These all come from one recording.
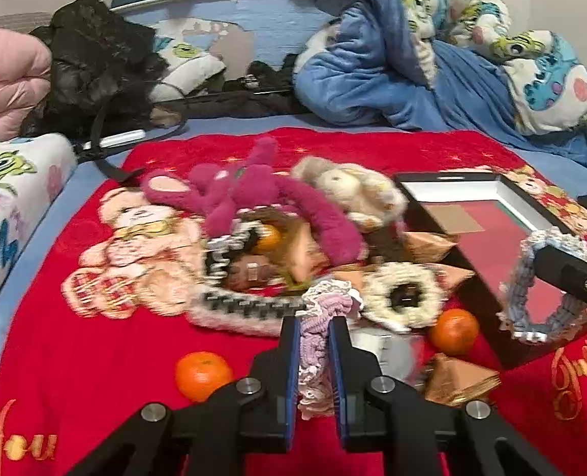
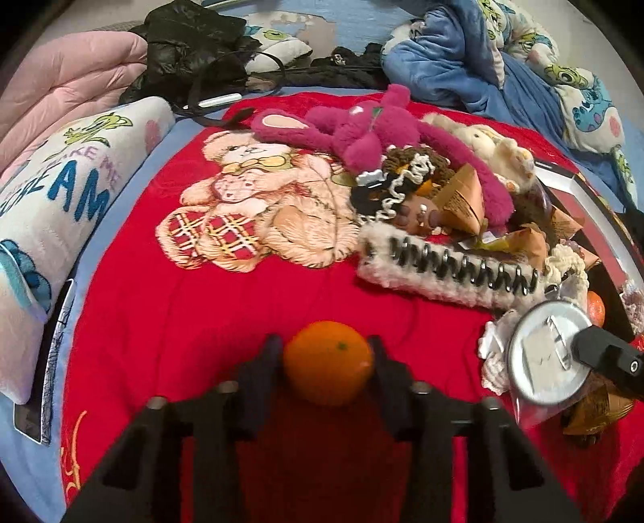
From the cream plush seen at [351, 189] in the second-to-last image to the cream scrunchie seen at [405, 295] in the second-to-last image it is 153 mm.
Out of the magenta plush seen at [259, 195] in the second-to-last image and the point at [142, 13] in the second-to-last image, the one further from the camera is the point at [142, 13] in the second-to-last image.
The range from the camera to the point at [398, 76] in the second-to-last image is 801 mm.
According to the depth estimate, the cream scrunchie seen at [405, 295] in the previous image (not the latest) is 233 mm from the camera.
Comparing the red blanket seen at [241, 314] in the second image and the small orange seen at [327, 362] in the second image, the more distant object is the red blanket.
